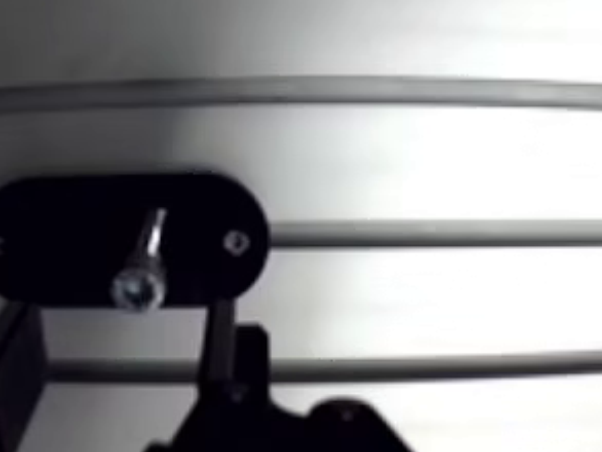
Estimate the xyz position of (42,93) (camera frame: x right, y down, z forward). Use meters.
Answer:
(-0.092, -0.048, 0.268)

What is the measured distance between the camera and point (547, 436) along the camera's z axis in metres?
0.290

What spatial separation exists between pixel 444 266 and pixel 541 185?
0.149 ft

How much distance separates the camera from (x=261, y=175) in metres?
0.269

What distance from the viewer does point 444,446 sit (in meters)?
0.289

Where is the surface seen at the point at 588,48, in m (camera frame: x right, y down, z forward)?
(0.104, -0.064, 0.266)

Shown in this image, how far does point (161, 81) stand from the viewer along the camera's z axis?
0.264 metres

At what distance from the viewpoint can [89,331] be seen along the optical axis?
27.7 centimetres

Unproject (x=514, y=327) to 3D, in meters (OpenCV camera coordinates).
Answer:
(0.079, 0.037, 0.281)

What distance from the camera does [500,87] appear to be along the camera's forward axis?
274 millimetres

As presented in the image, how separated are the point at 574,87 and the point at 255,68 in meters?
0.116

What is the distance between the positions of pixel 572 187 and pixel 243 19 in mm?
130

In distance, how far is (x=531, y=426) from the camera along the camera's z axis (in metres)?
0.289

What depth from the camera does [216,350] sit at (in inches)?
6.04

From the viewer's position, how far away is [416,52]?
26.4 cm

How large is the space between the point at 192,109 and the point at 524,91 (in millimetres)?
119

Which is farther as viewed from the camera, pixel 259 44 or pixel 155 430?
pixel 155 430

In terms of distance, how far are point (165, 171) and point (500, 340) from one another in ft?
0.442

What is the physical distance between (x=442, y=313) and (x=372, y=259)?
33 millimetres

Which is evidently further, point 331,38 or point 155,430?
point 155,430
